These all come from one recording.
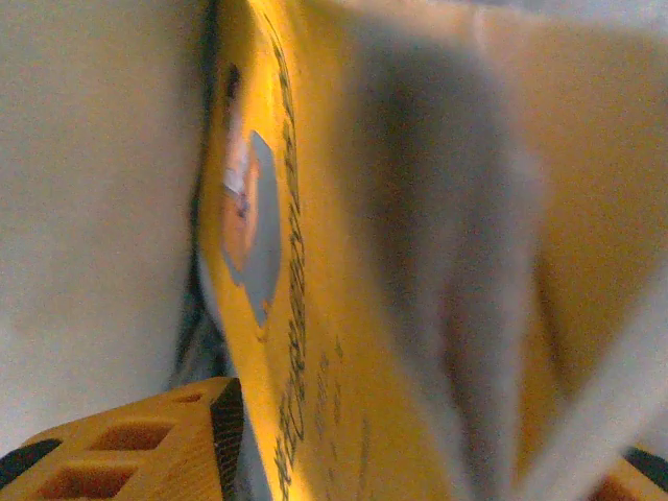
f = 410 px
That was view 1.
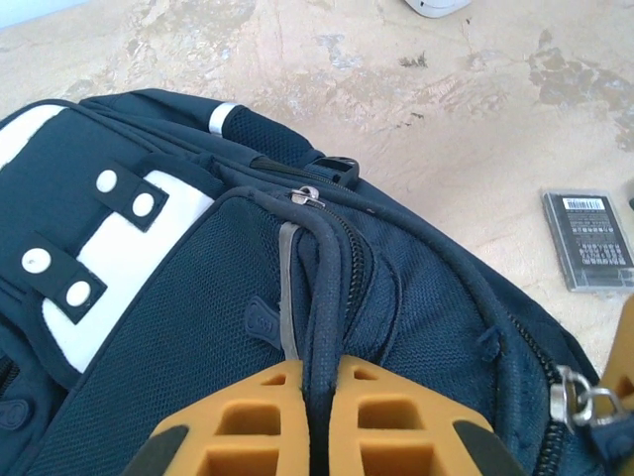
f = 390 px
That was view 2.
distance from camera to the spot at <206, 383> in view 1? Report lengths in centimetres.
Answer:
8.6
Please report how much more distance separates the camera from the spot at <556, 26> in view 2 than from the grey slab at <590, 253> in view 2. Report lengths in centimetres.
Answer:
13.8
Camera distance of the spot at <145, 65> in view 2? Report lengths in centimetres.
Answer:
39.2
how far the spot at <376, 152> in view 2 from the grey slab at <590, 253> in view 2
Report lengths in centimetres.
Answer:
19.5
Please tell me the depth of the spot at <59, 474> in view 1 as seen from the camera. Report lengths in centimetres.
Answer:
5.7
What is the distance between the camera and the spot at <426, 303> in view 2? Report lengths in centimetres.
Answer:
11.6
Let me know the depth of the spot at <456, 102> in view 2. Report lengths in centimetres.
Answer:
38.9
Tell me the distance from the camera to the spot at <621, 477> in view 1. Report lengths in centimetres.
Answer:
5.5
